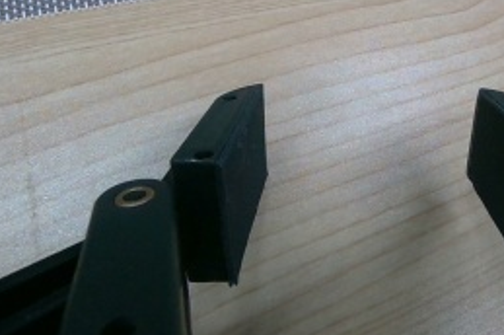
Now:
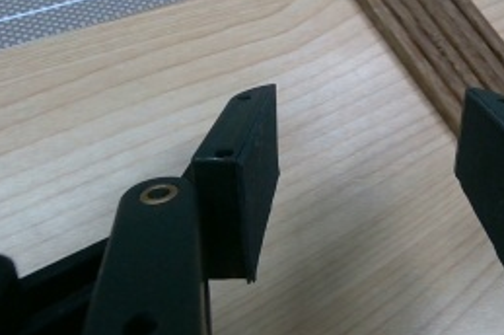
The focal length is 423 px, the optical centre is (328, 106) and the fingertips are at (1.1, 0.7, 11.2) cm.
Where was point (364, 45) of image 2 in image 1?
out of view
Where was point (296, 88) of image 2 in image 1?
[481, 68]
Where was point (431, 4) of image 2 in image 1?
out of view
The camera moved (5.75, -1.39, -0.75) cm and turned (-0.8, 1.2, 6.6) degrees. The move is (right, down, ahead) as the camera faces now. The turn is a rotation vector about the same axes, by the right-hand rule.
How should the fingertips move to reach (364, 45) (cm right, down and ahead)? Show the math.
Match in image 1: out of view, so can't triangulate
Depth by eye ≈ 16.2 cm
Right of the camera = (x - centre x) · depth / focal length = (364 - 328) · 16.2 / 423 = 1.4 cm
Down from the camera = (y - centre y) · depth / focal length = (45 - 106) · 16.2 / 423 = -2.3 cm
From the fingertips = (right, down, depth) - fingertips = (1.4, -2.3, 16.2) - (1.1, 0.7, 11.2) = (0.3, -3.0, 5.0) cm
Between the fingers? no
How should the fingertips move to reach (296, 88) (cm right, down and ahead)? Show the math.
Match in image 1: (481, 68)
Lens distortion: small
Corrected for the turn = (481, 68) rotated by (0.8, -1.2, -6.6) degrees = (466, 46)
Shift in x = 466 - 296 = 170 px
Pixels from centre = 466 - 328 = 138 px
Depth = (focal length · move right - pixels from centre · move ahead) / shift = (423 · 5.75 - 138 · (-0.75)) / 170 = (2432.25 - (-103.5)) / 170 = 2535.75 / 170 = 14.9 cm
Right of the camera = (x - centre x) · depth / focal length = (296 - 328) · 14.9 / 423 = -1.1 cm
Down from the camera = (y - centre y) · depth / focal length = (88 - 106) · 14.9 / 423 = -0.6 cm
From the fingertips = (right, down, depth) - fingertips = (-1.1, -0.6, 14.9) - (1.1, 0.7, 11.2) = (-2.2, -1.3, 3.7) cm
Between the fingers? no
